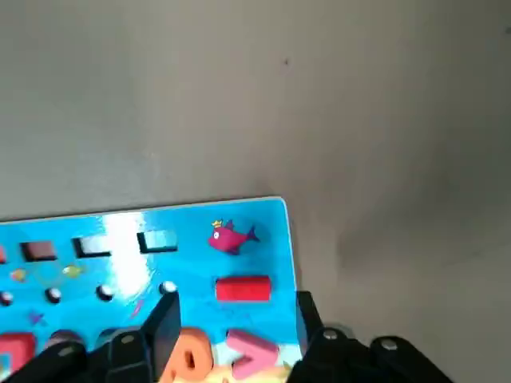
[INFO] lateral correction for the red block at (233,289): left 0.2 inches
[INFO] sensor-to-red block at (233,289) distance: 7.2 inches
